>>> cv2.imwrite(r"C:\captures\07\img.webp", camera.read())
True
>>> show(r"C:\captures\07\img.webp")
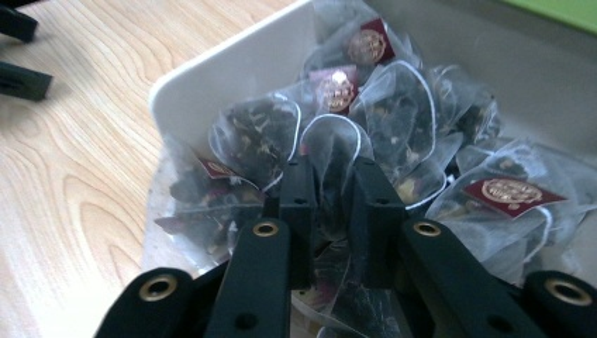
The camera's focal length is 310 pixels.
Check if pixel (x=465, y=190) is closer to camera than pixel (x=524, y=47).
yes
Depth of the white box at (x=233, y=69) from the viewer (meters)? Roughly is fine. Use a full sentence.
As far as I can tell, the white box at (x=233, y=69) is 0.12 m from the camera.
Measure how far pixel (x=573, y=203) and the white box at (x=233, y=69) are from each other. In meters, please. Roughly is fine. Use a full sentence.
The distance of pixel (x=573, y=203) from the white box at (x=233, y=69) is about 0.11 m.
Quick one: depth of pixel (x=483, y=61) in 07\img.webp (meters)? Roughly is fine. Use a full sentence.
The photo places pixel (x=483, y=61) in 07\img.webp at a depth of 0.14 m.
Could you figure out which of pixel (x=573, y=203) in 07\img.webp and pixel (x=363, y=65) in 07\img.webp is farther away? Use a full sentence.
From the camera's viewpoint, the farther of pixel (x=573, y=203) in 07\img.webp and pixel (x=363, y=65) in 07\img.webp is pixel (x=363, y=65) in 07\img.webp.
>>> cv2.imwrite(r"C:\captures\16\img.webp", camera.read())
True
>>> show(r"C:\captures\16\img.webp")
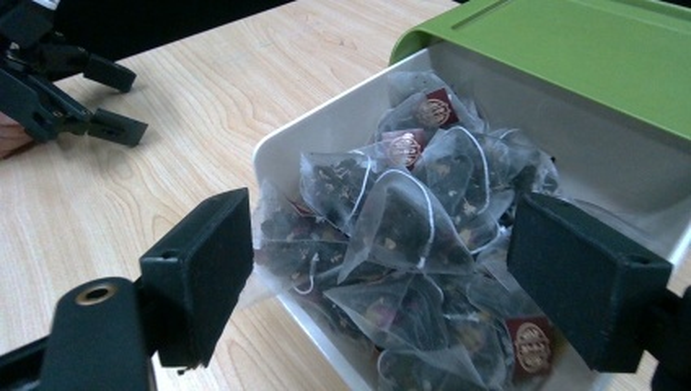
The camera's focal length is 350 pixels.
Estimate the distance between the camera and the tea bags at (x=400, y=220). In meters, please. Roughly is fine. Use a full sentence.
Looking through the camera, the tea bags at (x=400, y=220) are about 0.13 m away.
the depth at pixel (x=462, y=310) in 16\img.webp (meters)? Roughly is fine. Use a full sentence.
From where the picture was taken, pixel (x=462, y=310) in 16\img.webp is about 0.13 m away.
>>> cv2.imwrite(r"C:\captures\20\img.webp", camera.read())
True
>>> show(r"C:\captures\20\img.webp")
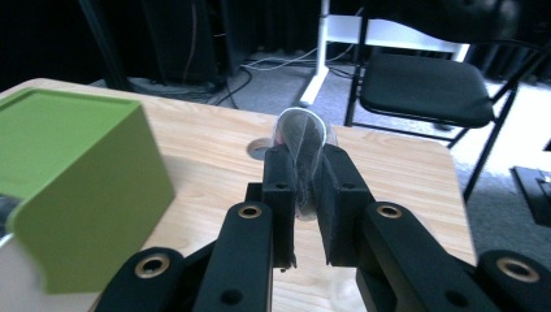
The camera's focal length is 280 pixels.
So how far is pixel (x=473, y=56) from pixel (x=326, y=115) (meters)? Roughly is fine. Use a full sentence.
The real-world distance between pixel (x=473, y=56) and pixel (x=326, y=115) is approximately 1.11 m.
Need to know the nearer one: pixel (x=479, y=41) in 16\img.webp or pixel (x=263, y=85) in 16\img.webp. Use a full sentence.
Of the two, pixel (x=479, y=41) in 16\img.webp and pixel (x=263, y=85) in 16\img.webp, the one nearest the camera is pixel (x=479, y=41) in 16\img.webp.
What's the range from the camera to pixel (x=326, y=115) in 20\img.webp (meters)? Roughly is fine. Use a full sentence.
The distance from the camera to pixel (x=326, y=115) in 20\img.webp is 1.53 m.
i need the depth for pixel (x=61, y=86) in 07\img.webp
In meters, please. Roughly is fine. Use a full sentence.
From where the picture was taken, pixel (x=61, y=86) in 07\img.webp is about 0.26 m away.
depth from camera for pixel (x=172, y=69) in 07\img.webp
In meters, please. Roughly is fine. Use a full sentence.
Pixel (x=172, y=69) in 07\img.webp has a depth from the camera of 0.28 m.
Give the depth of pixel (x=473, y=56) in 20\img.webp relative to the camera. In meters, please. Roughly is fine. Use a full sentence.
Pixel (x=473, y=56) in 20\img.webp is at a depth of 1.79 m.
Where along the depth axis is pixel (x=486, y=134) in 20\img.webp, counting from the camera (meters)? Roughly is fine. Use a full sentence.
The camera sees pixel (x=486, y=134) in 20\img.webp at a depth of 1.38 m.
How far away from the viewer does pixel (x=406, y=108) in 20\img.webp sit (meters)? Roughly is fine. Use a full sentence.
The camera is separated from pixel (x=406, y=108) in 20\img.webp by 0.79 m.
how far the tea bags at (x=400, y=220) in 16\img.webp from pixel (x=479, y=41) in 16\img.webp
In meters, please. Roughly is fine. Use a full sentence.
Between the tea bags at (x=400, y=220) in 16\img.webp and pixel (x=479, y=41) in 16\img.webp, the distance is 0.10 m.
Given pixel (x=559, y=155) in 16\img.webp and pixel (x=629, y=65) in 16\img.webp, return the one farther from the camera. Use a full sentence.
Comparing pixel (x=559, y=155) in 16\img.webp with pixel (x=629, y=65) in 16\img.webp, the object at greater depth is pixel (x=559, y=155) in 16\img.webp.
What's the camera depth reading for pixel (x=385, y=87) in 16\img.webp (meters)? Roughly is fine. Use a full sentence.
The distance between the camera and pixel (x=385, y=87) in 16\img.webp comes out to 0.18 m.
